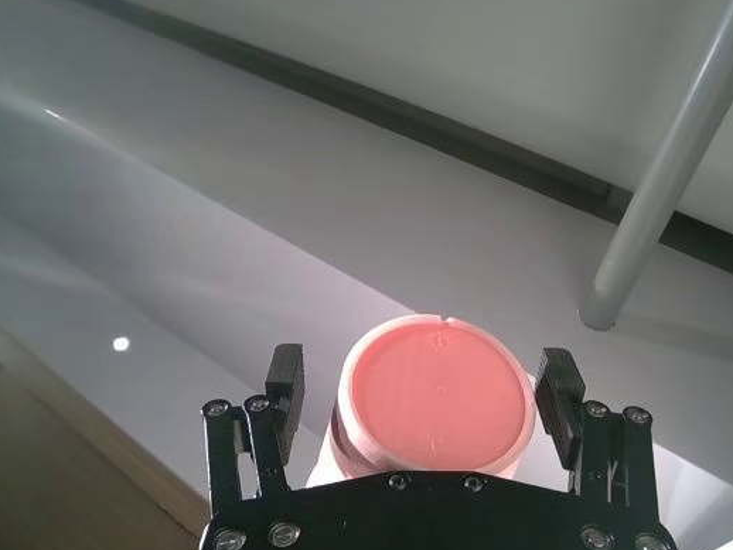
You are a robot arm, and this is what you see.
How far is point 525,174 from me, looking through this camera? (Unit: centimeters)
About 100.7 centimeters from the camera.
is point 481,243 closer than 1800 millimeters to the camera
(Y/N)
Y.
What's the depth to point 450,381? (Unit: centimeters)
That's 15.5 centimeters.
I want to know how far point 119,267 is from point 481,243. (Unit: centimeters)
Estimated: 89.5 centimeters.
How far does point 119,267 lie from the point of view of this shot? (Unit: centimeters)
Somewhere near 133.1 centimeters.
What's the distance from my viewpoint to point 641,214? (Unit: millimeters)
About 624 millimeters from the camera.
